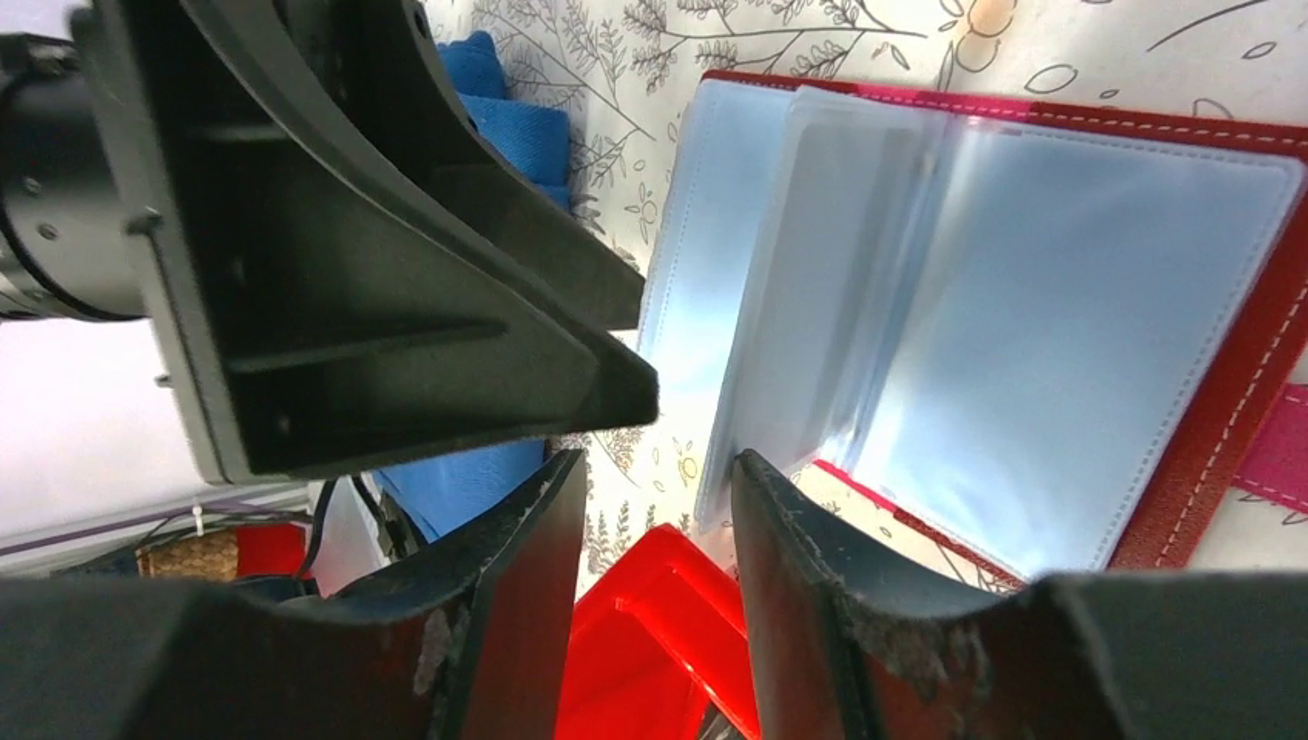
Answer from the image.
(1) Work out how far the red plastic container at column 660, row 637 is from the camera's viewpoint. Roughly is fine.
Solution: Looks like 0.20m.
